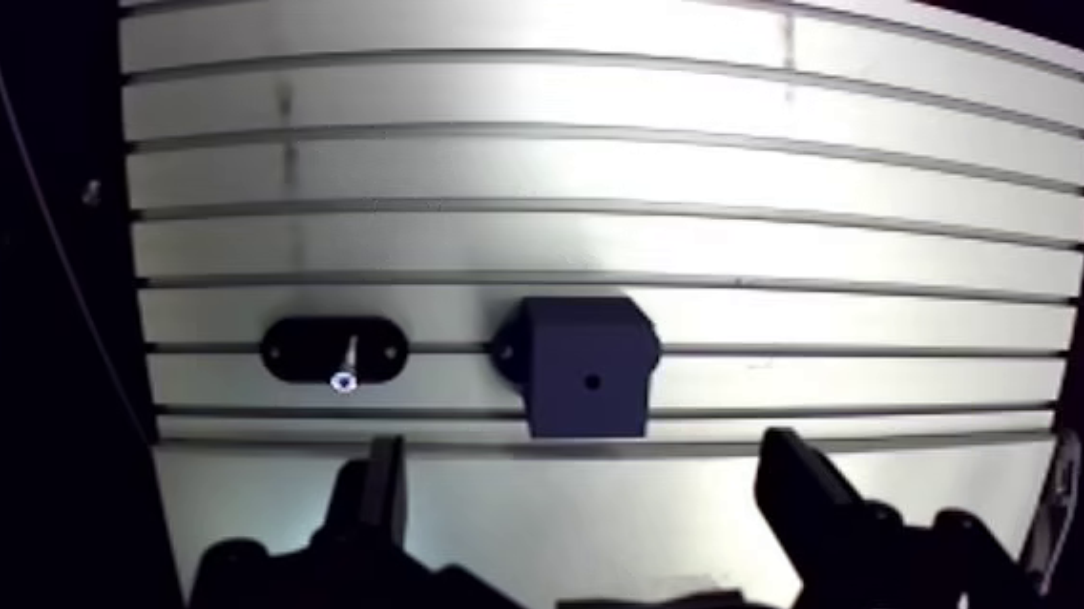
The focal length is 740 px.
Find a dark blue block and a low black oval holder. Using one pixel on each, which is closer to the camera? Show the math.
Dark blue block: at (586, 363), depth ≈ 44.1 cm
Low black oval holder: at (333, 350), depth ≈ 49.9 cm
Comparison: 44.1 < 49.9
Answer: dark blue block
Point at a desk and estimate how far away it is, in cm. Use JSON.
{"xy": [911, 268], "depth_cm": 48.2}
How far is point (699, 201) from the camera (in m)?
0.473
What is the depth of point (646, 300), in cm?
49.8
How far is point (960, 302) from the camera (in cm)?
48.9
